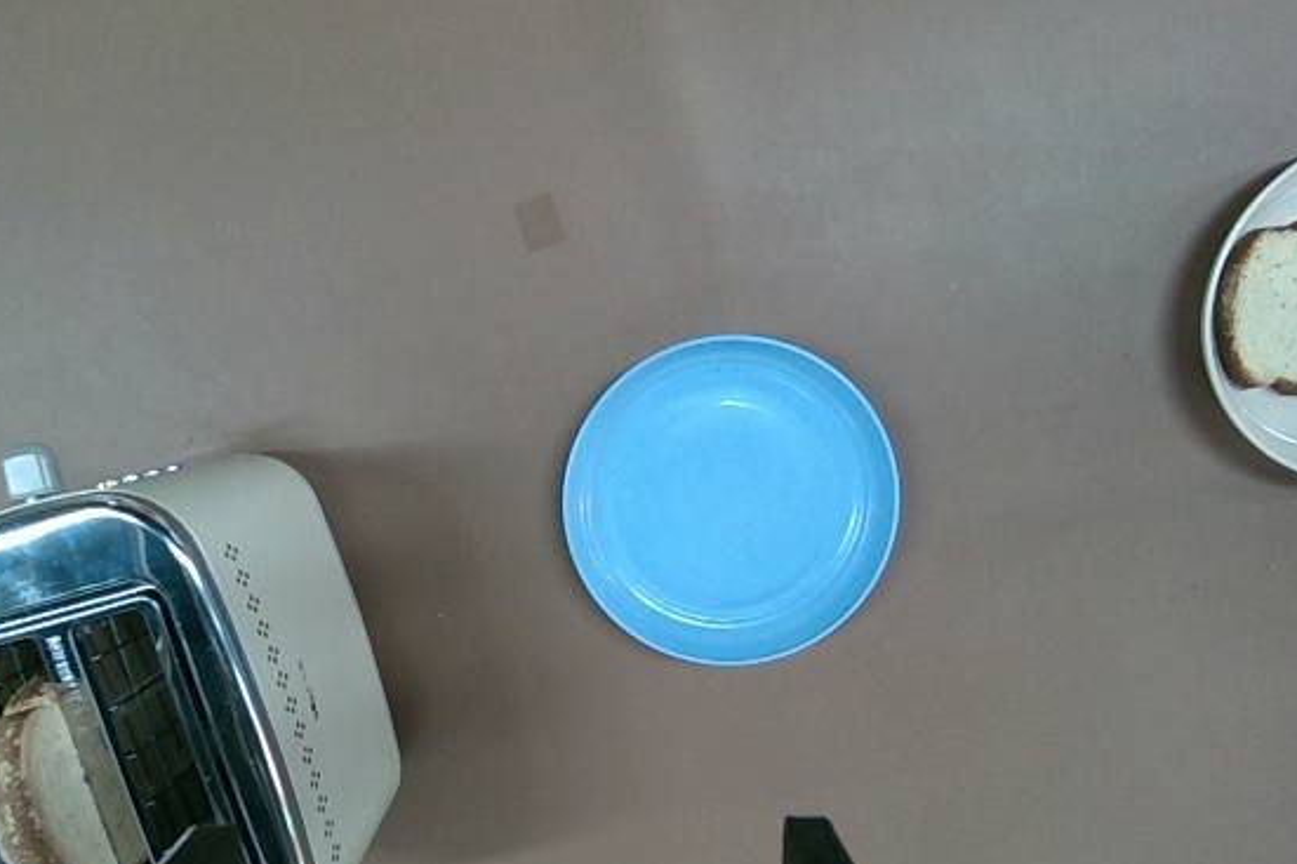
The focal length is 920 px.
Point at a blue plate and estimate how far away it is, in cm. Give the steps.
Position in the image: (735, 474)
Endpoints: (563, 501), (898, 501)
Size in the image = 898 - 563 = 335 px
Physical size: about 20.0 cm
Distance from the camera = focal length * physical size / size in the image = 920 * 20.0 / 335 = 54.9 cm
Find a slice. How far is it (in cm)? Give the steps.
Position in the image: (1272, 271)
Endpoints: (1269, 229), (1269, 387)
Size in the image = 387 - 229 = 158 px
Physical size: about 9.0 cm
Distance from the camera = focal length * physical size / size in the image = 920 * 9.0 / 158 = 52.4 cm
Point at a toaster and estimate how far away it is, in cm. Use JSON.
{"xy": [175, 592], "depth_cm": 39.9}
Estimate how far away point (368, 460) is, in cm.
57.3
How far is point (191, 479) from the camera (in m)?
0.457
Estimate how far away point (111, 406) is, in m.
0.575
